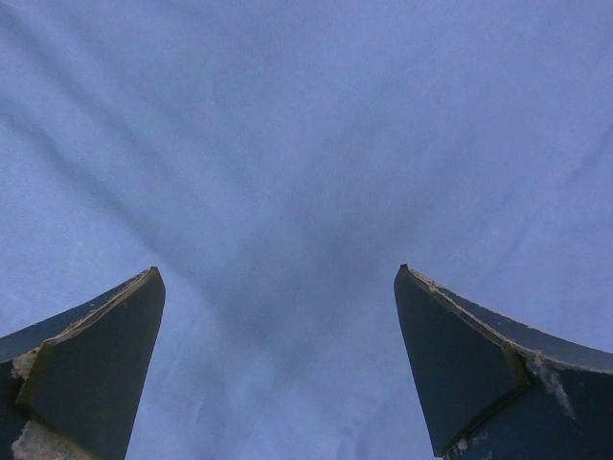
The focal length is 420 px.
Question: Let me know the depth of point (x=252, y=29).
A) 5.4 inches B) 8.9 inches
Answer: B

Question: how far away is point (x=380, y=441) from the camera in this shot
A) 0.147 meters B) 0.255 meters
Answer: B

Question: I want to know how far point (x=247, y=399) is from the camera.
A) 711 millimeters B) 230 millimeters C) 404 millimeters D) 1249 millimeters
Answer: B

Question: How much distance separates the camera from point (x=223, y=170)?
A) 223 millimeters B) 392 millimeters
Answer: A

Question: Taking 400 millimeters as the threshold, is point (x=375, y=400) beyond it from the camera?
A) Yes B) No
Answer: B

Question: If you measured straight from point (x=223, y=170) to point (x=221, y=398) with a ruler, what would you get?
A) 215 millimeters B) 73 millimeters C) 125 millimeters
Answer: C

